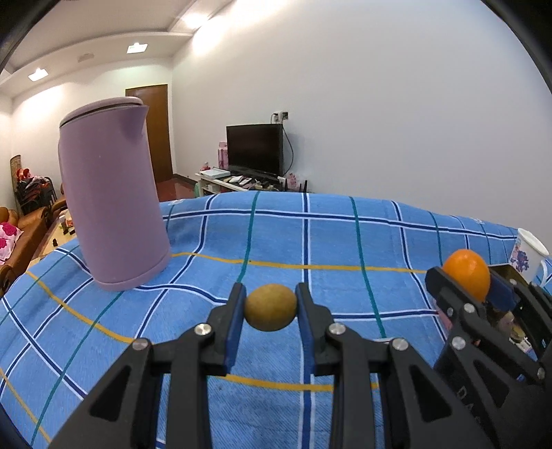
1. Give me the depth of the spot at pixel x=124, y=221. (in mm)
202 mm.
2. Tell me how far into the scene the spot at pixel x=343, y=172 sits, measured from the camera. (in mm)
1402 mm.
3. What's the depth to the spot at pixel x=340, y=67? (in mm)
1066 mm.
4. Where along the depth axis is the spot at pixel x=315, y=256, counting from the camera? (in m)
0.279 m.
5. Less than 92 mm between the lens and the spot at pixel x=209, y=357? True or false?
True.
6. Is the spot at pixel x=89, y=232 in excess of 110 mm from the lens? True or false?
True.
